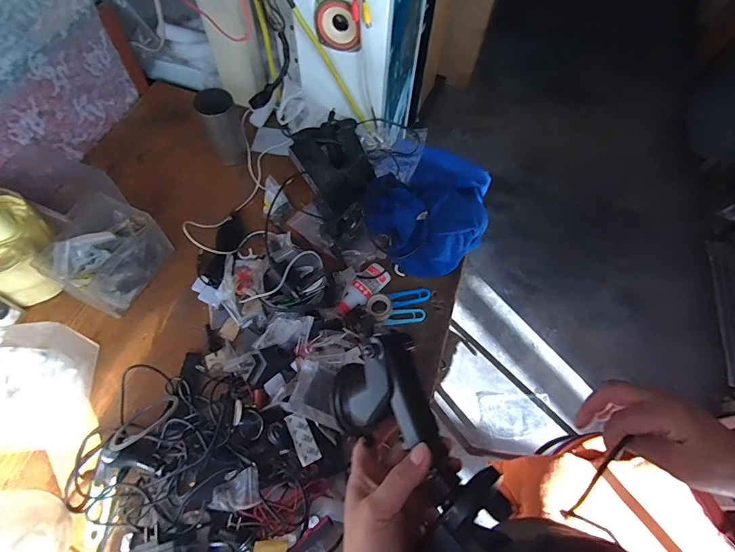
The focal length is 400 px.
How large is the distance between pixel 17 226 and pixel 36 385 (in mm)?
217

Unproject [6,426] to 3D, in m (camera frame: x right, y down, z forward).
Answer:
(-0.430, 0.178, 0.481)

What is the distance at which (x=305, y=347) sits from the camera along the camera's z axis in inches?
20.95

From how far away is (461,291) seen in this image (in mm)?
1428

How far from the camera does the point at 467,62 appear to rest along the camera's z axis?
1792mm

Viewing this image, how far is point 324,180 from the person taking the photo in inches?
27.07

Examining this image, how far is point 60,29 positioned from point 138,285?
0.41 metres

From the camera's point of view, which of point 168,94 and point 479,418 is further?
point 479,418

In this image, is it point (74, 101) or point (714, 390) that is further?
point (714, 390)

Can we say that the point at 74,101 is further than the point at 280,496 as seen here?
Yes

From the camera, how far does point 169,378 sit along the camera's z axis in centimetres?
53.8

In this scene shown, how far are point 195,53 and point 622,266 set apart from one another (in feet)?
4.89

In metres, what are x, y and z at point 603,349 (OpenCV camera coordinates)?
(0.802, 0.249, 1.370)

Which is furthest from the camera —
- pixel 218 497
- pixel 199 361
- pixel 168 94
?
pixel 168 94

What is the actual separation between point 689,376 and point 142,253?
160.0cm

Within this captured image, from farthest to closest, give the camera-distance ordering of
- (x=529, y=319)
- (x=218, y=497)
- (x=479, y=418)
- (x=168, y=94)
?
(x=529, y=319), (x=479, y=418), (x=168, y=94), (x=218, y=497)

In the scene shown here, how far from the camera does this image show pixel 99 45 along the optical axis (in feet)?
2.26

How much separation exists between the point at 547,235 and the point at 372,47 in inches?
45.23

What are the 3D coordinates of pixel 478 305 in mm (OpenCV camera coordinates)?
(387, 102, 1406)

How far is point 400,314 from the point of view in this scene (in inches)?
23.88

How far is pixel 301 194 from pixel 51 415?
0.46 meters

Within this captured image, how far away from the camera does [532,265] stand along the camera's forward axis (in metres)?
1.48

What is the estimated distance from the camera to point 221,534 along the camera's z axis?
17.77 inches
